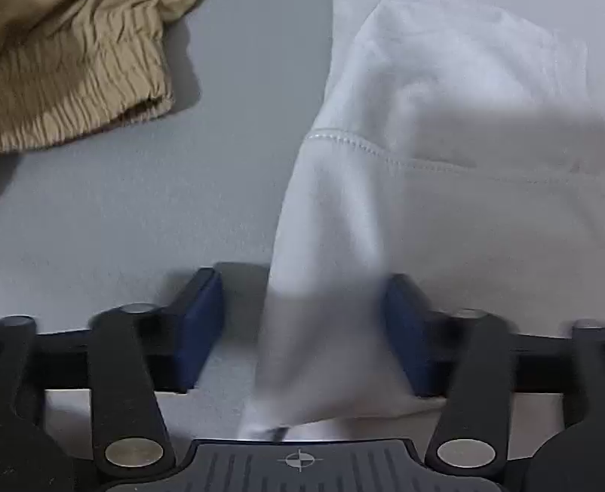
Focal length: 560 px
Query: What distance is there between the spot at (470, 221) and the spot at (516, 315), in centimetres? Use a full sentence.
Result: As the crow flies, the spot at (470, 221) to the spot at (516, 315) is 3.4 cm.
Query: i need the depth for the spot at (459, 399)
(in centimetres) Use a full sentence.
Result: The range from the camera to the spot at (459, 399) is 7.7 cm.
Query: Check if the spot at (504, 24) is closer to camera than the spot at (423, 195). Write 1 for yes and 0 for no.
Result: 0
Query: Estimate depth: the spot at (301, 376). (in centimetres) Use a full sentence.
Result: In this image, the depth of the spot at (301, 376) is roughly 14.0 cm.
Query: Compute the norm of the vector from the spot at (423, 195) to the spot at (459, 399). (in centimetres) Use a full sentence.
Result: The spot at (423, 195) and the spot at (459, 399) sit about 10.7 cm from each other.
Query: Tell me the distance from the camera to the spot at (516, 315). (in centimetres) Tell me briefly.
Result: The spot at (516, 315) sits 16.4 cm from the camera.
